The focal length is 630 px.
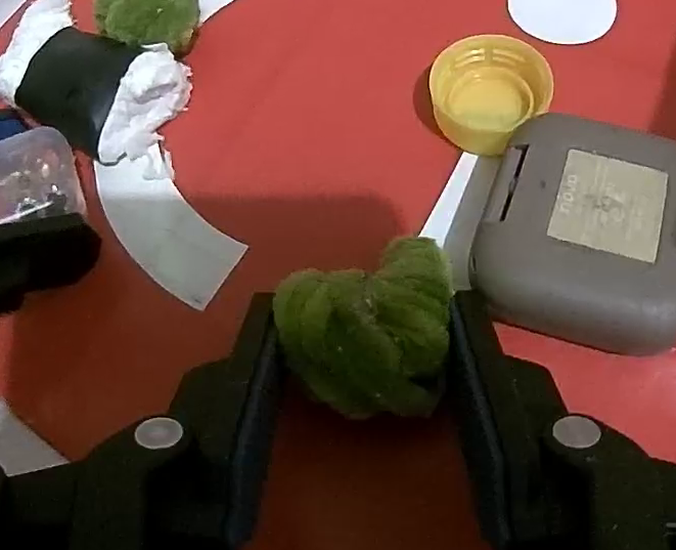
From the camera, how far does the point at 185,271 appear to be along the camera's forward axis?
14.7cm

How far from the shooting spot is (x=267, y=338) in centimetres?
10.6

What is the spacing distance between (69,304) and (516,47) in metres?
0.129

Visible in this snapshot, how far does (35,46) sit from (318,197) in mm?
95

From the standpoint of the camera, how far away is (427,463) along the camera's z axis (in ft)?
0.396

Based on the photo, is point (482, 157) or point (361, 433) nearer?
point (361, 433)

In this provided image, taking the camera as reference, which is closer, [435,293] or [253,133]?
[435,293]

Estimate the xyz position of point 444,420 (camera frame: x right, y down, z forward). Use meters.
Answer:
(0.021, 0.030, 0.124)

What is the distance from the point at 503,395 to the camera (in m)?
0.089

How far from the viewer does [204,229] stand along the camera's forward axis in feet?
0.496

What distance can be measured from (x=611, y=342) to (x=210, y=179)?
10.3 cm

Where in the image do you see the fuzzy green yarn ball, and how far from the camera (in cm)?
[364, 336], 10.5 cm

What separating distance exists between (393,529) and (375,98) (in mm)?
106

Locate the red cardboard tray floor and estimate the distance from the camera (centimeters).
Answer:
(326, 134), 15.8 centimeters

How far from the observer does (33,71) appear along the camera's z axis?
0.509 ft

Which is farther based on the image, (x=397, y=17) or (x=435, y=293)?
(x=397, y=17)

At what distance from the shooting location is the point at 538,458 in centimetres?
7.8

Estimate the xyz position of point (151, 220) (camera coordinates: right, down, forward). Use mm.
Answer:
(-47, -13, 153)

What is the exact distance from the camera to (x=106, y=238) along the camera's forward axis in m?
0.153
